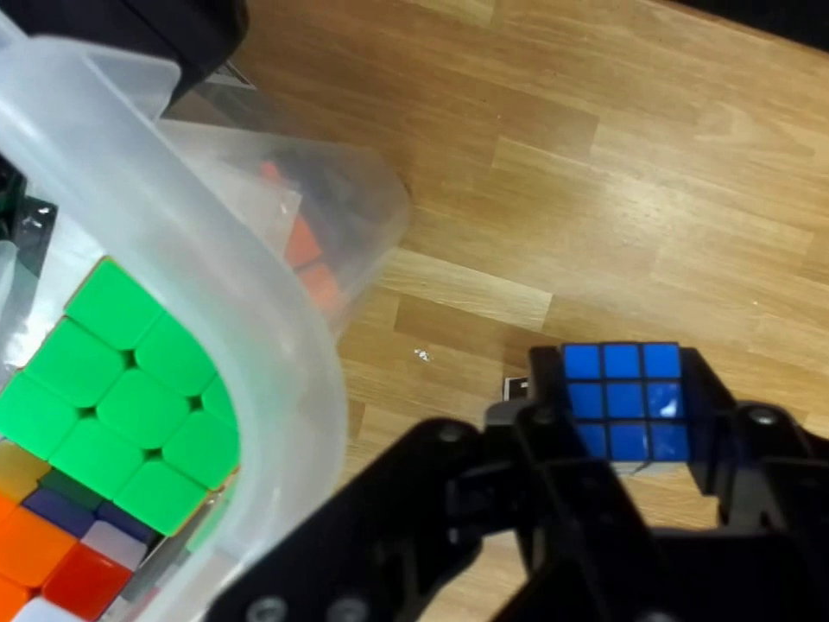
I'd like to know the width of the green cube at pixel (160, 498). In cm, please. The green cube at pixel (160, 498) is approximately 1.8 centimetres in width.
